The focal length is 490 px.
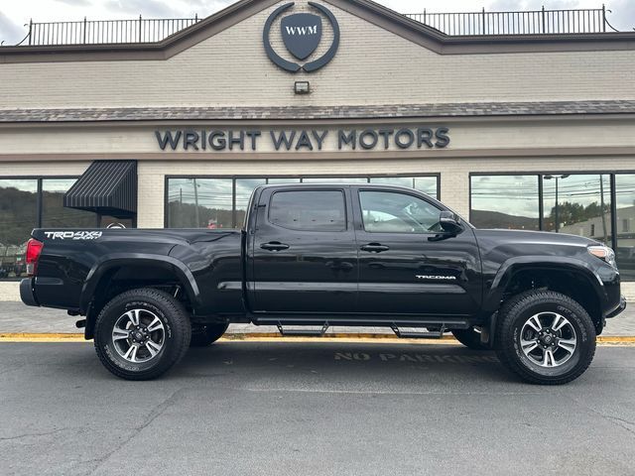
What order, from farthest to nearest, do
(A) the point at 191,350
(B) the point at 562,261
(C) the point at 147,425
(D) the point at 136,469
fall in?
(A) the point at 191,350, (B) the point at 562,261, (C) the point at 147,425, (D) the point at 136,469

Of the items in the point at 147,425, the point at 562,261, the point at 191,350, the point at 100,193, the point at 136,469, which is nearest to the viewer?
the point at 136,469

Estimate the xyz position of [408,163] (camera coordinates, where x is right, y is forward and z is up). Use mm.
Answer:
(2177, 11648, 1796)

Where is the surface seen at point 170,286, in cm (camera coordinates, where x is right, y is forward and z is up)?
(-161, 529, -52)

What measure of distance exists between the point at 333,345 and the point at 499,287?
2757mm

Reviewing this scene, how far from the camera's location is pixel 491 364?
5.77 metres

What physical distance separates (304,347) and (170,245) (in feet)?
8.55

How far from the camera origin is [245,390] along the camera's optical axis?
4.69 m

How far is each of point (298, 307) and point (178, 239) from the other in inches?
56.5

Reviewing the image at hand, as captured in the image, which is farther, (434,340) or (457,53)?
(457,53)

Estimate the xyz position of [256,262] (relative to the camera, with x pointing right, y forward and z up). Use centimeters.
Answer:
(-63, 499, -25)

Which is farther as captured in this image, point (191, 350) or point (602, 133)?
point (602, 133)

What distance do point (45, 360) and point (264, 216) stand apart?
3.37 metres

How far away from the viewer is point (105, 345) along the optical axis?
497cm

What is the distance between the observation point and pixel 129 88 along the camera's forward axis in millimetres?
12422

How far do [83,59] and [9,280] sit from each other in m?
5.86

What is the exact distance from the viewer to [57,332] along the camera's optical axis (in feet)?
25.0

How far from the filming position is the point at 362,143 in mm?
11586

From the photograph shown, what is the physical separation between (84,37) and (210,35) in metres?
3.85

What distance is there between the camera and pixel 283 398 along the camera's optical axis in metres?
4.44

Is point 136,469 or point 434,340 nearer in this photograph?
point 136,469

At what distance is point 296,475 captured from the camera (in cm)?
295

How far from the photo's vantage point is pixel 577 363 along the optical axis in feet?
15.8
